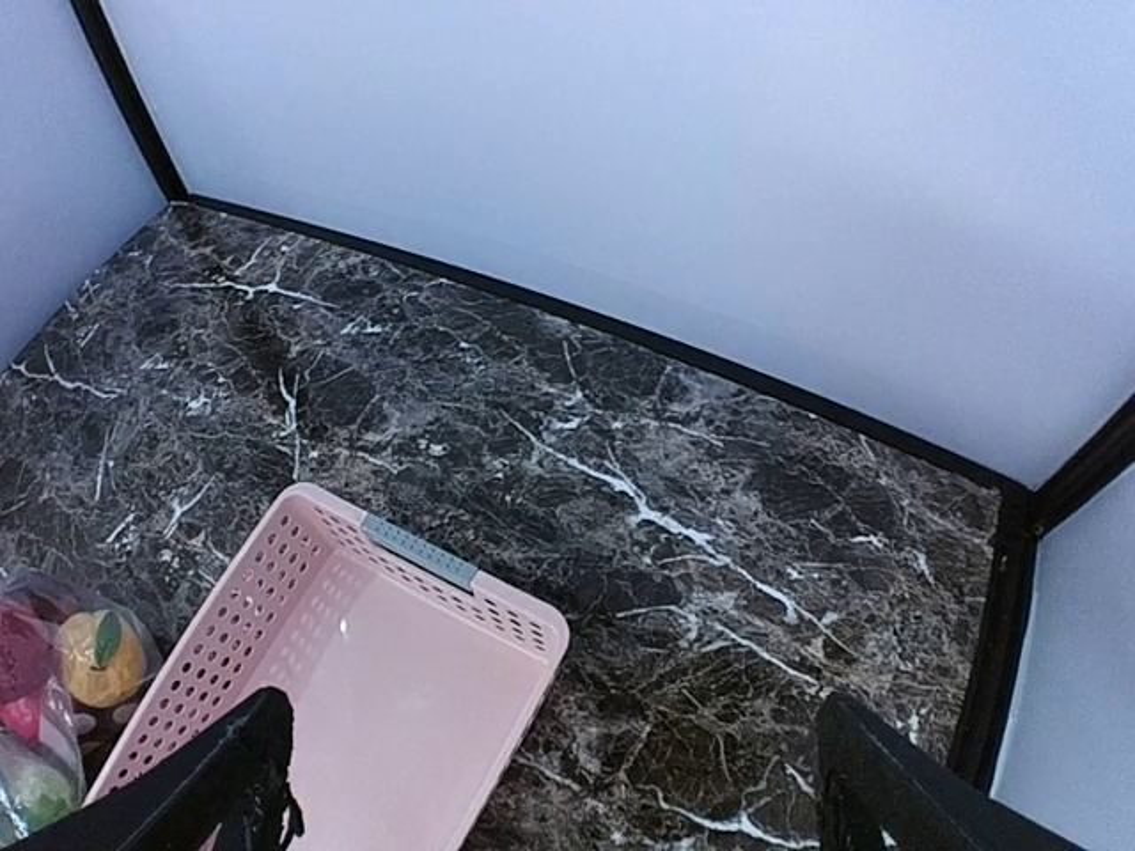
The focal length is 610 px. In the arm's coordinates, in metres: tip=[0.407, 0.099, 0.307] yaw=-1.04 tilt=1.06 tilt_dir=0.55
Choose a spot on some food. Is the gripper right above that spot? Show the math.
Food: at (100, 646)
Spot straight below the gripper: (578, 781)
Error right in the picture ~ -0.333 m
Error up in the picture ~ 0.052 m
Picture right, in the arm's axes = (cos(yaw), sin(yaw)) = (cos(-1.04), sin(-1.04)) = (0.506, -0.862)
Picture up, in the arm's axes = (-sin(yaw), cos(yaw)) = (0.862, 0.506)
Move = error right * picture right + error up * picture up = -0.333 * (0.506, -0.862) + 0.052 * (0.862, 0.506) = (-0.124, 0.313) m
New position = tip + move = (0.407, 0.099) + (-0.124, 0.313) = (0.283, 0.412) m
Length of the move = sqrt((-0.124)**2 + 0.313**2) = 0.337 m
Lined up (within 0.02 m)? 0.337 >= 0.02, so no
